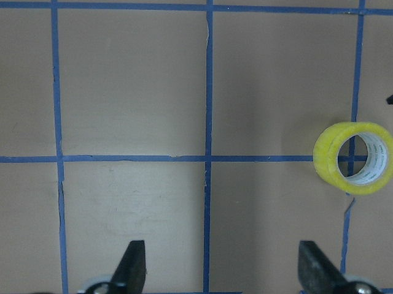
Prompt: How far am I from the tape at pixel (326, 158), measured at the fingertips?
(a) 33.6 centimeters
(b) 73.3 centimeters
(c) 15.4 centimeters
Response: a

